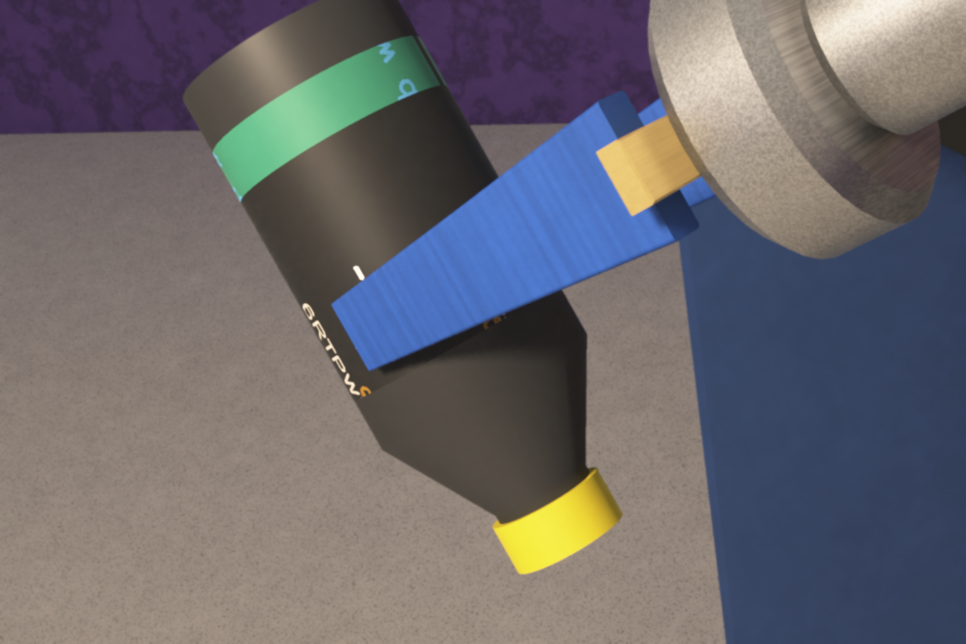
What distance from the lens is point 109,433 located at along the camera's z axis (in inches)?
100.76

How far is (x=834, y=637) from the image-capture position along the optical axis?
1.373 m

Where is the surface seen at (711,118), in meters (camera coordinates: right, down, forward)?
(0.043, -0.038, 0.290)

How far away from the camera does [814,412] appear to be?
1272 millimetres

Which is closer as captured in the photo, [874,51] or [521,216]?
[874,51]

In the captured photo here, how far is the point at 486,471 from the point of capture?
368 mm

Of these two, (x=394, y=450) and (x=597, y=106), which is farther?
(x=394, y=450)

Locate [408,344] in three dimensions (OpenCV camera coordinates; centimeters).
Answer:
(-1.7, 0.5, 34.7)

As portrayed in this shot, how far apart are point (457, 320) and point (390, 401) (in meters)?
0.038

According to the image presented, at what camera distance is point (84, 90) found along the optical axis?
407.4 centimetres

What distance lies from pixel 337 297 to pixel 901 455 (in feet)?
3.407

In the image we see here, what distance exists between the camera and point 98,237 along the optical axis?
11.167 ft

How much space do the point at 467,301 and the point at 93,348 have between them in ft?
8.672

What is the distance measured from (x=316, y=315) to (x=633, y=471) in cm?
185.0

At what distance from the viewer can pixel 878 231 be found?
0.305 meters

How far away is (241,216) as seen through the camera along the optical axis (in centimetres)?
337.2

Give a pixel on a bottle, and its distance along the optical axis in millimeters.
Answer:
(346, 201), 356 millimeters

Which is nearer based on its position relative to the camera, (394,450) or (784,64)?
(784,64)
